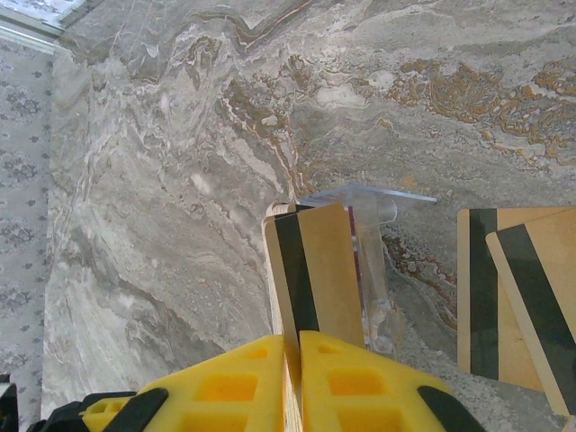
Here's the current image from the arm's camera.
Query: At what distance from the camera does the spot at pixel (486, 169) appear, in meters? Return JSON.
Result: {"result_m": 0.178}
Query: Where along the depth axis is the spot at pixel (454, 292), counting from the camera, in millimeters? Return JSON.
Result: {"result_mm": 187}
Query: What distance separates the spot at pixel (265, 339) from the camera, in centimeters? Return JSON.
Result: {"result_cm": 8.5}
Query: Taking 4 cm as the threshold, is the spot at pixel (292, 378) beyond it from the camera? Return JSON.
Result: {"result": true}
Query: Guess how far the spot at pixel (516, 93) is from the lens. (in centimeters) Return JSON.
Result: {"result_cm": 17.0}
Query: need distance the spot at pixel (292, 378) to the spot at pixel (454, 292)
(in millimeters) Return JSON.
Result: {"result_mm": 133}
